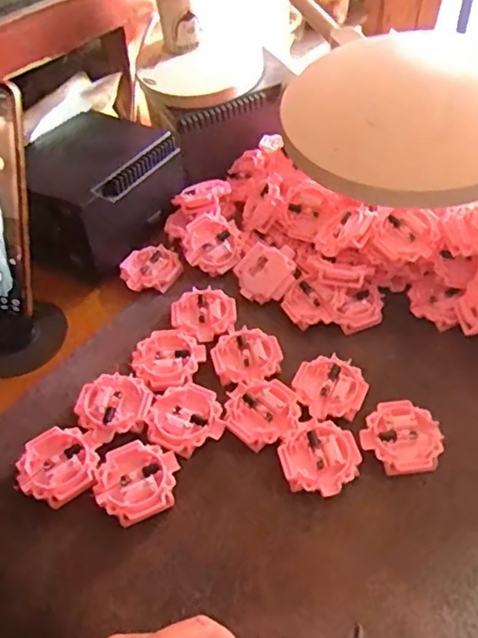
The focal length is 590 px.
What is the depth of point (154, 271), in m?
0.518
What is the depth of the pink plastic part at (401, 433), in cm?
40.8
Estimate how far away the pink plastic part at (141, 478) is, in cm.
38.8
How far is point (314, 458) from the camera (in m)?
0.393
